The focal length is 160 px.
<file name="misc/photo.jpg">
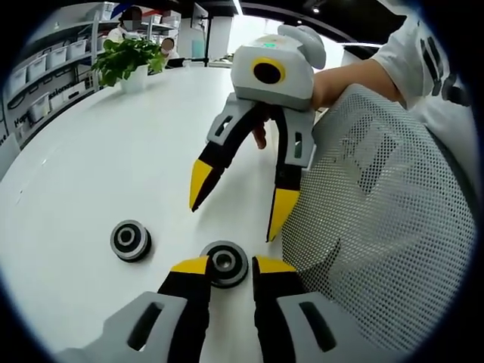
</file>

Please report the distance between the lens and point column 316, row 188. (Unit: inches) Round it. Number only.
8
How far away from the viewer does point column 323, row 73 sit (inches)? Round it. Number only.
7
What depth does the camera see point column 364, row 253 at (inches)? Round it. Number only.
4
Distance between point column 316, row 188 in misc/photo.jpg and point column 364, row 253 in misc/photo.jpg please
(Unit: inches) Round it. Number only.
4
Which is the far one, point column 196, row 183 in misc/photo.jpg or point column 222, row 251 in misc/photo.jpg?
point column 196, row 183 in misc/photo.jpg
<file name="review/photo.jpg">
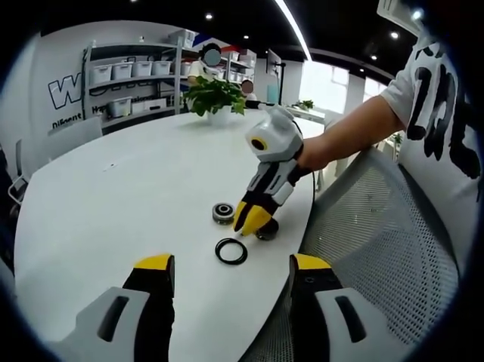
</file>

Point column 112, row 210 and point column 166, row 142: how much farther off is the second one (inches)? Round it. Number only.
14
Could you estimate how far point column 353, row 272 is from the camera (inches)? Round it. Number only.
6
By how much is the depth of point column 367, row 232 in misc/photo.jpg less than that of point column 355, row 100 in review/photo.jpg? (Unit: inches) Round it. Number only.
138
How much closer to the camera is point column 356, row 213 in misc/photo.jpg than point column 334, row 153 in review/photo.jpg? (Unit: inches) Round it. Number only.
4
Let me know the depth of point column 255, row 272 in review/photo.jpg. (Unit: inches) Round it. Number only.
8
